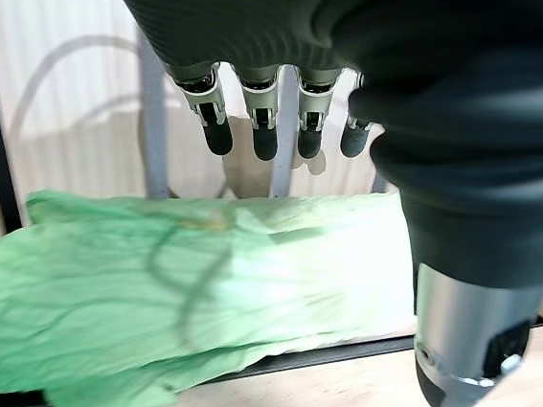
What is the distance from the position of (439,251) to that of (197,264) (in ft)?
0.449

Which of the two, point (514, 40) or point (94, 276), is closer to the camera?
point (514, 40)

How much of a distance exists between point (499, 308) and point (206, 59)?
0.334ft

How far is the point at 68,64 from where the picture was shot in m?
0.189

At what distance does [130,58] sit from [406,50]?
0.613ft

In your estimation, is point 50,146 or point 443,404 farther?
point 50,146

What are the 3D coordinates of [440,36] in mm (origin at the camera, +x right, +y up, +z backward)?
(27, 27, -49)

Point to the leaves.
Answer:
[196, 277]

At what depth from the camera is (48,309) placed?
6.14 inches

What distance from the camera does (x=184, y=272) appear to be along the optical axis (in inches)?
6.84

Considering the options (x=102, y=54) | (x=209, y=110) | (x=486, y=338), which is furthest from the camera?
(x=102, y=54)

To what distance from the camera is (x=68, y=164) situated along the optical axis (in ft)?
0.702

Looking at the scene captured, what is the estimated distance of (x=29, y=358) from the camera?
142mm

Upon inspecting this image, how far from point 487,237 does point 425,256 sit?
0.016 metres

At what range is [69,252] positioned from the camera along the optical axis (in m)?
0.167

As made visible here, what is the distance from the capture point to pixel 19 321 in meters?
0.148

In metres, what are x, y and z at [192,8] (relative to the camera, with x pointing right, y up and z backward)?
(-0.018, 0.044, -0.072)

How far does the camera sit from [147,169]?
0.225 m
